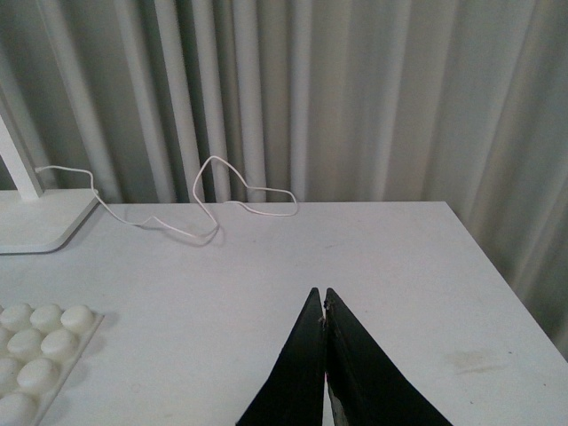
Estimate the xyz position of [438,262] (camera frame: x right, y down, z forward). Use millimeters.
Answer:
(200, 58, 456)

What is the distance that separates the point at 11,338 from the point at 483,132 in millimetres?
650

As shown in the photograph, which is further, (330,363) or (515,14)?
(515,14)

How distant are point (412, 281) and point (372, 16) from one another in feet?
1.199

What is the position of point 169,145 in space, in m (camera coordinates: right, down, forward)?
(-0.191, -0.120, 0.585)

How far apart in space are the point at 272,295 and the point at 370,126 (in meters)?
0.322

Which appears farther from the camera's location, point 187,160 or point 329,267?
point 187,160

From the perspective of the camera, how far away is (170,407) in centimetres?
29.3

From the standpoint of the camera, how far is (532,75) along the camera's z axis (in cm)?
51.2

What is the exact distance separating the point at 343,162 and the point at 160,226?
1.034ft

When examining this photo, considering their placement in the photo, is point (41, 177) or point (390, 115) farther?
point (41, 177)

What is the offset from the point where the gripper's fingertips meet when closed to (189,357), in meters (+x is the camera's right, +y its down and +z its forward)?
(-0.098, 0.111, 0.235)

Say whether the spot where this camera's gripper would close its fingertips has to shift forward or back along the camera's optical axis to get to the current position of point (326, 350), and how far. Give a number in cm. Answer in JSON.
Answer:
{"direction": "back", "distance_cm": 2.1}

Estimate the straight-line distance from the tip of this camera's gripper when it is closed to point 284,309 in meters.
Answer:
0.298

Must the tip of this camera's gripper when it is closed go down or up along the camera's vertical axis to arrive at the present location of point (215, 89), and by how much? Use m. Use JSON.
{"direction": "up", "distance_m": 0.209}

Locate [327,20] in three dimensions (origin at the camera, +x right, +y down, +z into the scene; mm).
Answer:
(59, -272, 486)

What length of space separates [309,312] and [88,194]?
1.975 ft

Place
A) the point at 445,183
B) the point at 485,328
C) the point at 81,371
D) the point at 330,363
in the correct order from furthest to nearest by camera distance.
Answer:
the point at 445,183
the point at 485,328
the point at 81,371
the point at 330,363

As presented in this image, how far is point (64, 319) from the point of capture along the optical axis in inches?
13.51

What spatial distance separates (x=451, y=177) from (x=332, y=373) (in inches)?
23.49

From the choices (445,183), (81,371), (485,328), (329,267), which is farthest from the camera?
(445,183)

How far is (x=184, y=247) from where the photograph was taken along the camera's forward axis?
1.592ft

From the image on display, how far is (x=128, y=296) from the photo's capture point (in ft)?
1.332

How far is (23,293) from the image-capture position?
1.352 feet

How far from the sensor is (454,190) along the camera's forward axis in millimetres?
606

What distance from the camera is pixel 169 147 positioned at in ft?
1.928

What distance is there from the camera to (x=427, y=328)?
36.2 cm
